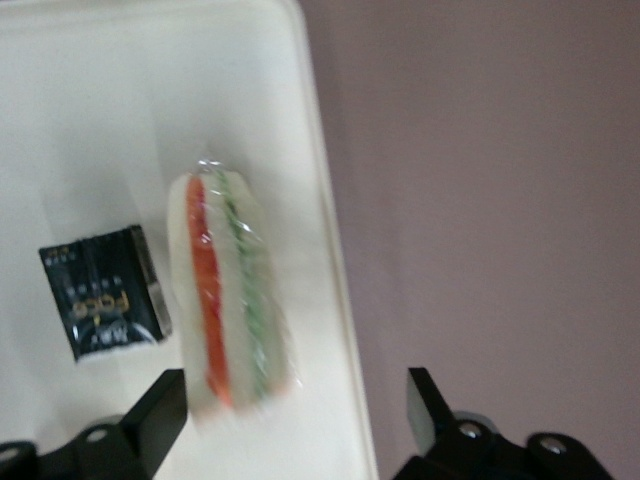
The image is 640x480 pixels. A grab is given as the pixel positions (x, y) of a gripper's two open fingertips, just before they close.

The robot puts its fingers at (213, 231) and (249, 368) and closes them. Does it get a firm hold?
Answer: No

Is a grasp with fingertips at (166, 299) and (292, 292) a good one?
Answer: Yes

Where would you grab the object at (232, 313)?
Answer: [[164, 299], [292, 275]]

